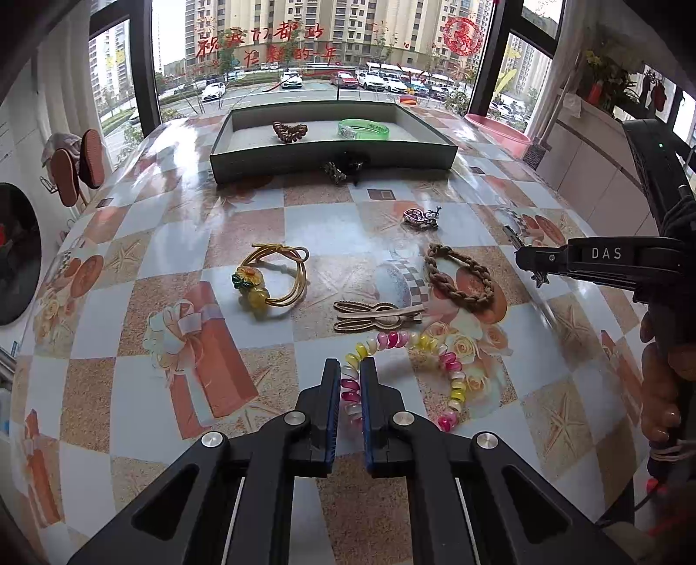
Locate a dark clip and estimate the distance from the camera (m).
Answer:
[344,170], 0.258 m

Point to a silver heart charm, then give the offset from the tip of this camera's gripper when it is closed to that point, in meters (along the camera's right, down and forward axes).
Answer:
(420,215), offset (0.062, -0.108, 0.095)

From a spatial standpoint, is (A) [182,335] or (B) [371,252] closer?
(A) [182,335]

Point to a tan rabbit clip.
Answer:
(376, 317)

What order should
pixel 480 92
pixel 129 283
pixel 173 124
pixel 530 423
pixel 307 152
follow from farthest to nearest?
pixel 480 92 > pixel 173 124 > pixel 307 152 > pixel 129 283 > pixel 530 423

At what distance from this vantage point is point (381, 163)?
0.279 m

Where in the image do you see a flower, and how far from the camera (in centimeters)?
[272,280], 17.4 centimeters

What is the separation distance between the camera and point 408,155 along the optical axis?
10.88 inches

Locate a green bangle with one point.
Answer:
[363,128]

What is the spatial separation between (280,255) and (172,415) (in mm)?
130

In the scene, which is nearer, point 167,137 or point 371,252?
point 371,252

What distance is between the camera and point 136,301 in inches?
5.97

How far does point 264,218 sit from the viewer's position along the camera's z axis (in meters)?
0.212

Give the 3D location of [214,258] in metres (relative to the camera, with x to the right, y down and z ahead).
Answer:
(-0.102, -0.029, 0.181)

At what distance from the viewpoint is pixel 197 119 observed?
1.343ft

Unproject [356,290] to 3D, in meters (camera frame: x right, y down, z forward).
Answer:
(0.003, -0.005, 0.176)

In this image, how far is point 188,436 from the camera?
108 millimetres

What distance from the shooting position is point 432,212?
22.0cm

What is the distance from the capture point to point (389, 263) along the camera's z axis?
0.193 metres

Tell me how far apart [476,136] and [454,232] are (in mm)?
353

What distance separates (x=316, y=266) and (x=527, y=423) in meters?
0.176

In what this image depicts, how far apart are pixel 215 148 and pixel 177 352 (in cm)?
22.6

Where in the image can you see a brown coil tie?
(289, 131)
